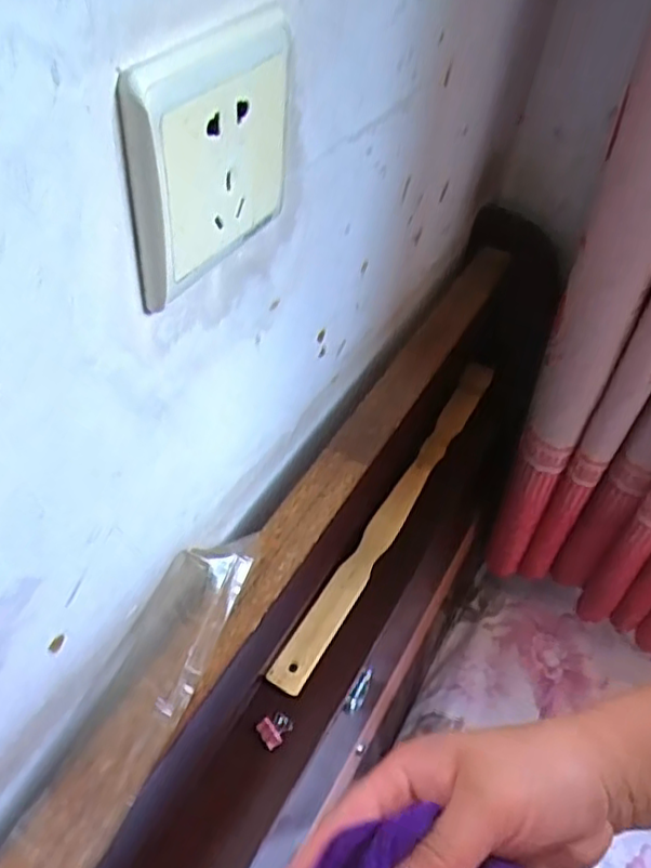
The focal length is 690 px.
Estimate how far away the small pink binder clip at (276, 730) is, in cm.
51.4
